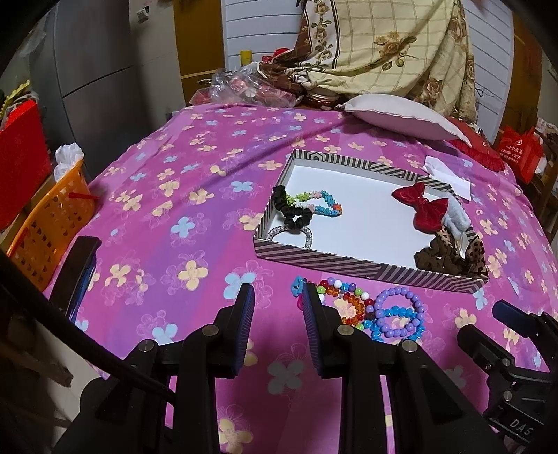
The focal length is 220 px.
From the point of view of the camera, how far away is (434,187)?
0.34 metres

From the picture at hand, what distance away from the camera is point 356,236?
0.29 m

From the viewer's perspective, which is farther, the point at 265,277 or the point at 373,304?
the point at 265,277

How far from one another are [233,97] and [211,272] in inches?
30.60

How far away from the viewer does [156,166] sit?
0.44m

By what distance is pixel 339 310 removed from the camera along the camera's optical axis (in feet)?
0.72

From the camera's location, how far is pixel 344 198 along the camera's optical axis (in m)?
0.34

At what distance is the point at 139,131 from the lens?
105.8cm

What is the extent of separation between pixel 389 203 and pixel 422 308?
0.20m

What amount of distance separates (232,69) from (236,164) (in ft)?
3.38

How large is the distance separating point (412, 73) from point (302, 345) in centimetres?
104.2

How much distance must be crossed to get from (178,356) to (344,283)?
0.20 metres

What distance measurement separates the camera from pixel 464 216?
0.829 feet

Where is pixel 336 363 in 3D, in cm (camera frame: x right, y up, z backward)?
(2.0, -4.5, -6.3)

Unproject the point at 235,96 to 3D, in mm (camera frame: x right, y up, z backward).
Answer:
(-179, 565, -734)

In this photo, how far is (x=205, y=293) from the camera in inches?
9.21

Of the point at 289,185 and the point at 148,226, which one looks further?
the point at 289,185

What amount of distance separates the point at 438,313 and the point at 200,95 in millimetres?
1137

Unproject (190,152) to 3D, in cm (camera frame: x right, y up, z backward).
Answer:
(-22.2, 20.5, -47.4)

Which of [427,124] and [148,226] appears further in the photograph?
[427,124]

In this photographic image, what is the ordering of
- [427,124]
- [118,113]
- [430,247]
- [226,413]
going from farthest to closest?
[118,113], [427,124], [430,247], [226,413]

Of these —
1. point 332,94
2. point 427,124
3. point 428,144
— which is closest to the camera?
point 427,124
